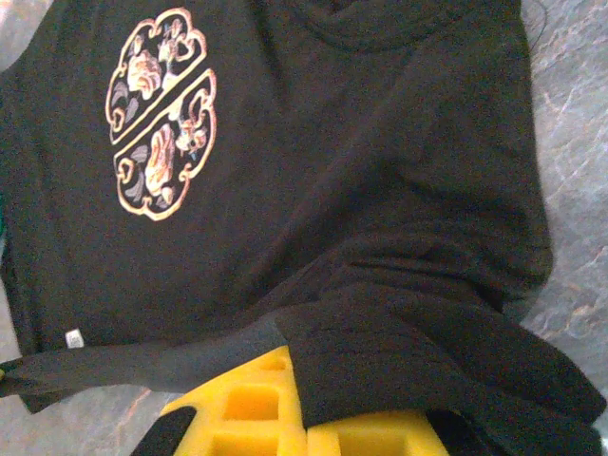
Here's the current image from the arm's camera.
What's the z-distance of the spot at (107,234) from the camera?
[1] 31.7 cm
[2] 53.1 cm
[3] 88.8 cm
1
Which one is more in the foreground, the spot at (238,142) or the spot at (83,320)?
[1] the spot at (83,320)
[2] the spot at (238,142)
2
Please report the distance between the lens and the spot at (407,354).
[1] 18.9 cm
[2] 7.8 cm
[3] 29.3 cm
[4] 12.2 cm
2
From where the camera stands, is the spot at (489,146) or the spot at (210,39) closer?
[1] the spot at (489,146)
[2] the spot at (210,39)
1
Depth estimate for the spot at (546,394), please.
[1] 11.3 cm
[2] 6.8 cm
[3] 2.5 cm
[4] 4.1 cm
1
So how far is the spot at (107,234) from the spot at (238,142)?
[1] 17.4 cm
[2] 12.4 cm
1
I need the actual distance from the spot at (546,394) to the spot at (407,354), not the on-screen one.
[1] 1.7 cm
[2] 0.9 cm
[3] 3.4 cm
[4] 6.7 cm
4
